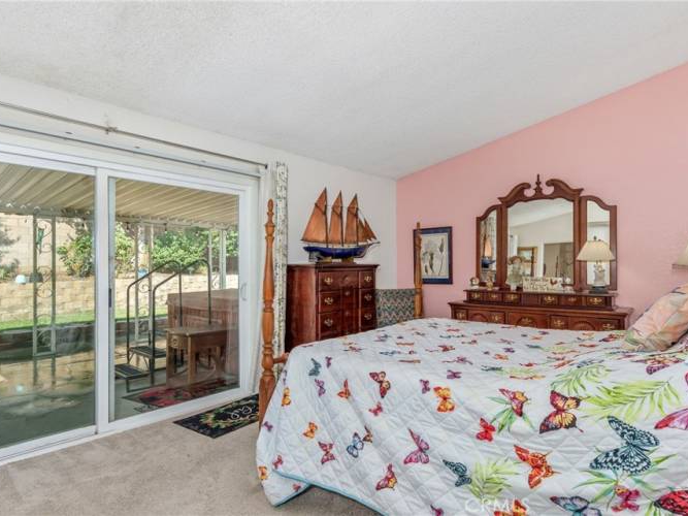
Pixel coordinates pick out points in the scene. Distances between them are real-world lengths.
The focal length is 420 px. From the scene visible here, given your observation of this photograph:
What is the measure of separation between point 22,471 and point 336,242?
2940 millimetres

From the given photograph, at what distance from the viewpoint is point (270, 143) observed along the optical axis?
391 cm

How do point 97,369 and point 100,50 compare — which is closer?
point 100,50

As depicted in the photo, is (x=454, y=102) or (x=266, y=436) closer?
(x=266, y=436)

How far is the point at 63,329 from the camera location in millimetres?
2861

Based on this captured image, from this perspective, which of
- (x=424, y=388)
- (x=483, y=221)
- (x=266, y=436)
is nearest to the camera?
(x=424, y=388)

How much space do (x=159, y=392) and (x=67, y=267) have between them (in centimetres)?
123

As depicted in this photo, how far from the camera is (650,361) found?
1451 millimetres

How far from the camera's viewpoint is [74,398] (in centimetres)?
292

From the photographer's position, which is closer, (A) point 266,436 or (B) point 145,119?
(A) point 266,436

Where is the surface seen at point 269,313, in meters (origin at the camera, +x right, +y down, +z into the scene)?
(-0.46, 0.35, 2.62)

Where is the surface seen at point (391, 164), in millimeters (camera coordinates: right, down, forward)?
(564, -1109, 4960)

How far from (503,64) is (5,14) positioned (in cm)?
304

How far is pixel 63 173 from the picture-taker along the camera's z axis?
2.83 meters

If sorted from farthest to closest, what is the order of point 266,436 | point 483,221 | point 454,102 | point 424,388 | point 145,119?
point 483,221 → point 454,102 → point 145,119 → point 266,436 → point 424,388

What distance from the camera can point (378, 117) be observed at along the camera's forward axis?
12.2 ft

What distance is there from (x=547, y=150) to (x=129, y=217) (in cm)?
401

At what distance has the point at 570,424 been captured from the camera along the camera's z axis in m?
1.39

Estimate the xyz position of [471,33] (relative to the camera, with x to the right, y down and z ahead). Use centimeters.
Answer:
(82, -144, 268)

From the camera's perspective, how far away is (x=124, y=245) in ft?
10.3

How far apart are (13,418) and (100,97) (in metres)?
2.14

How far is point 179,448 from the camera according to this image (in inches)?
106

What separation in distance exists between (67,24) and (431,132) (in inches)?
122
